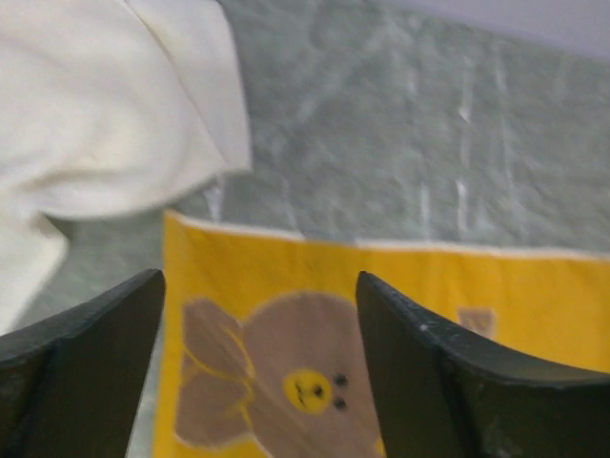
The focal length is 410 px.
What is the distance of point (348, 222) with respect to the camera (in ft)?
1.156

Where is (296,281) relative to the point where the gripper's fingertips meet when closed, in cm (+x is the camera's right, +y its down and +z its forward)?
(1.0, 2.4, 18.6)

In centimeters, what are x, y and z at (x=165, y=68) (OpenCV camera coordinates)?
(-10.2, -11.7, 29.4)

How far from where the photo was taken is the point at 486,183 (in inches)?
15.69

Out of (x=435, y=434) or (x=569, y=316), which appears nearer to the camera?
(x=435, y=434)

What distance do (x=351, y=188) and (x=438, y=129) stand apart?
0.106 meters

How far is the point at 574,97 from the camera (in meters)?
0.441

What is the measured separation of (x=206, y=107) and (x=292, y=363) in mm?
211

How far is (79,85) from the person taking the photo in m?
0.263

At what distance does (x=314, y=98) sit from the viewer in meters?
0.353

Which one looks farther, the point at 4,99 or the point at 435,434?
the point at 4,99

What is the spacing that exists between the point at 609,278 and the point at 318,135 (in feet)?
1.088

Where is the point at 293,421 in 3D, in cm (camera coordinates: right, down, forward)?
(-1.0, 15.2, 32.3)

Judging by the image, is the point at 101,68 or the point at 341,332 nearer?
the point at 101,68

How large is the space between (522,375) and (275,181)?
11.28 inches

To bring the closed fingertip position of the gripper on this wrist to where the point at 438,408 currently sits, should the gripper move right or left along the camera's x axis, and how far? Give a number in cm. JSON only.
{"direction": "right", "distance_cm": 4.2}

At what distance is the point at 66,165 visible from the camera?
257 millimetres

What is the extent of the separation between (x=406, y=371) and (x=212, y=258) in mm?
237

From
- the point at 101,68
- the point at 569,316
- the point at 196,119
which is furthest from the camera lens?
the point at 569,316

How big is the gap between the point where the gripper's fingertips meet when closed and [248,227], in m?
0.181

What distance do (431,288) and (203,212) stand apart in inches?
8.18

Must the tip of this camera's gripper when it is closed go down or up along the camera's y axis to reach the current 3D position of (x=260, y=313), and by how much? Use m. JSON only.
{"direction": "down", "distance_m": 0.048}

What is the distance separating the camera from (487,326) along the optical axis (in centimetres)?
38.4

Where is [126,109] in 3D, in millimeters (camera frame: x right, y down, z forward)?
(-124, -83, 277)

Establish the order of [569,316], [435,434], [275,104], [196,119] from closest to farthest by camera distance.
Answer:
1. [435,434]
2. [196,119]
3. [275,104]
4. [569,316]

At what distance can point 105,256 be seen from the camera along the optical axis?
0.958ft

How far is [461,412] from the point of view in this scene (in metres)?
0.070
